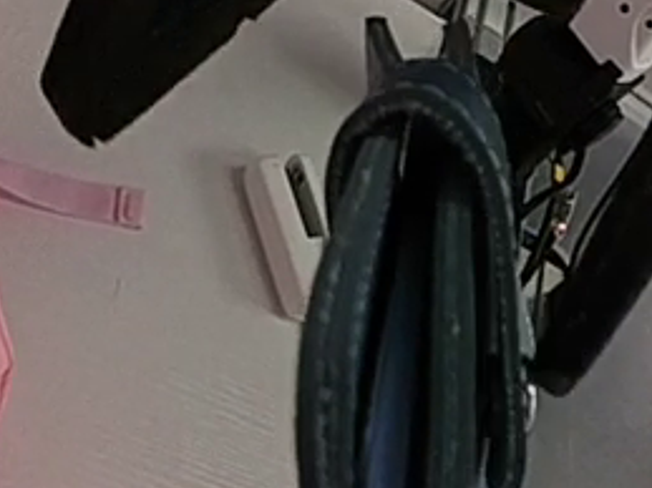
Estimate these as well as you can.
**Question:** Camera distance of point <31, 104>?
Options: 169 mm | 850 mm | 496 mm | 289 mm
**Answer:** 496 mm

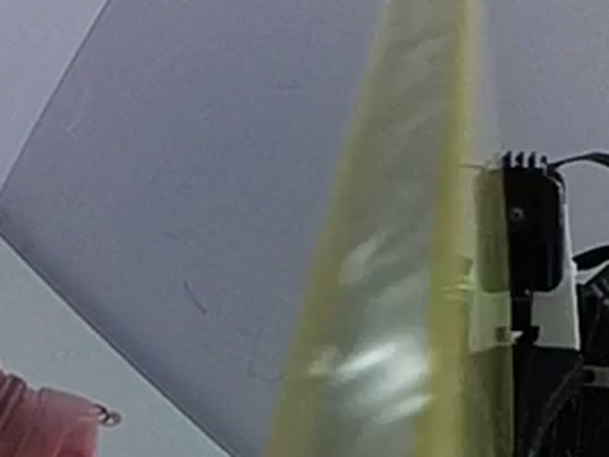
**Question:** Camera distance of point <19, 267>?
Options: 950 mm | 4494 mm | 2066 mm
**Answer:** 950 mm

